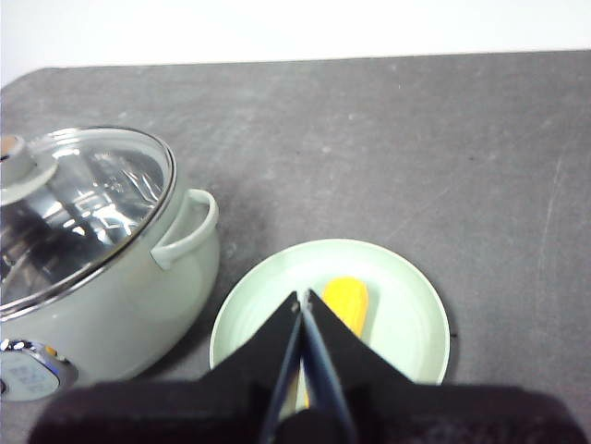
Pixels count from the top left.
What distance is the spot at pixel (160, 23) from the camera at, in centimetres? Estimated at 83.3 centimetres.
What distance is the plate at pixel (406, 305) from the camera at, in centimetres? Estimated at 37.5 centimetres.
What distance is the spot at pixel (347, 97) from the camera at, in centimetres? Estimated at 66.6 centimetres.
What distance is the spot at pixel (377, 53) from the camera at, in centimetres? Estimated at 74.5 centimetres.
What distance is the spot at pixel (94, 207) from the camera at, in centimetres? Estimated at 46.4 centimetres.
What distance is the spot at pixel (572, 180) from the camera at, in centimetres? Estimated at 45.4 centimetres.
